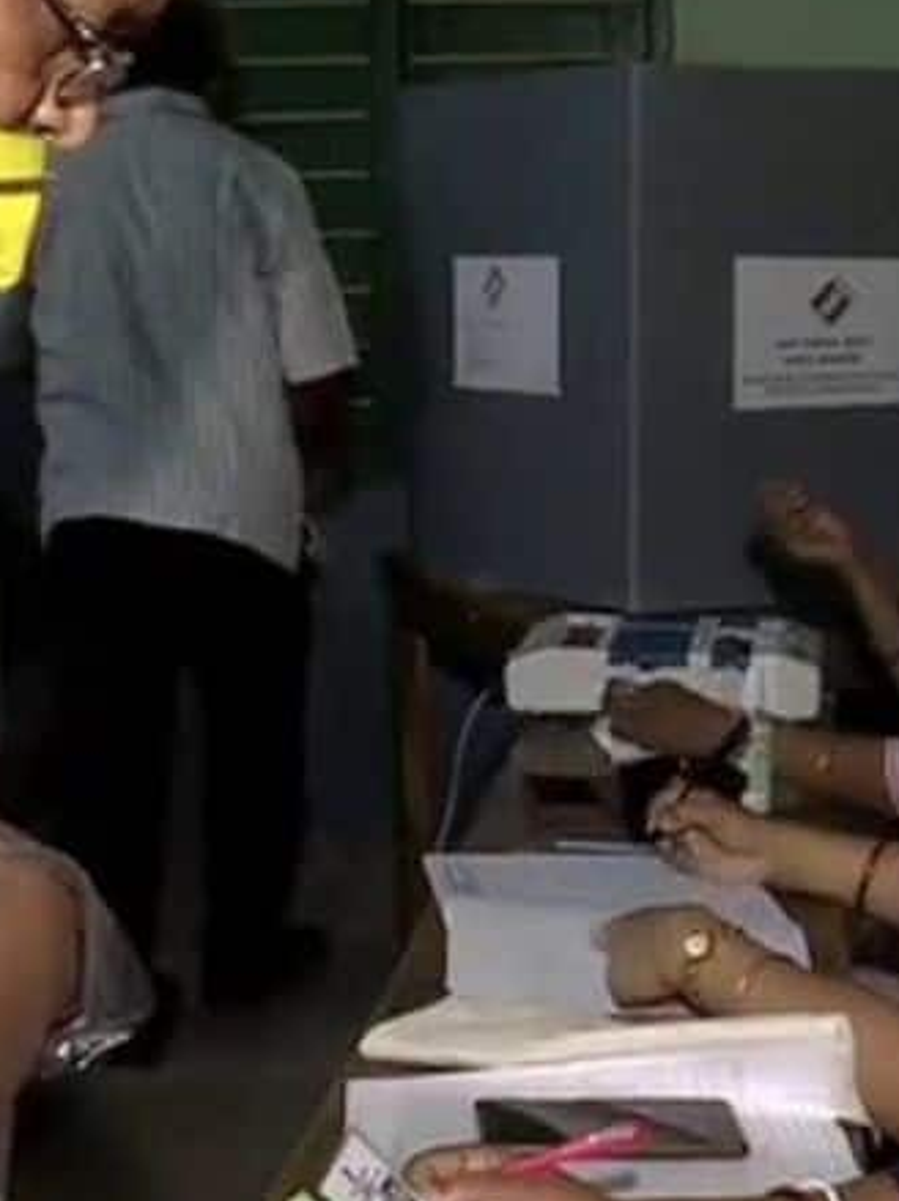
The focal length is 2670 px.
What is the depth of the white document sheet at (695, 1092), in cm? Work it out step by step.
Opposite edges: (344, 1125), (862, 1105)
Physical span: about 29.8 cm
Apparent span = sqrt((862 - 344)^2 + (1125 - 1105)^2) = 518 px
Distance = focal length * physical span / apparent span = 2670 * 29.8 / 518 = 153.6 cm
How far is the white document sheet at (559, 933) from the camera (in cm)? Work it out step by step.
Opposite edges: (443, 931), (803, 931)
Physical span: about 25.6 cm
Apparent span = 803 - 443 = 360 px
Distance = focal length * physical span / apparent span = 2670 * 25.6 / 360 = 189.9 cm
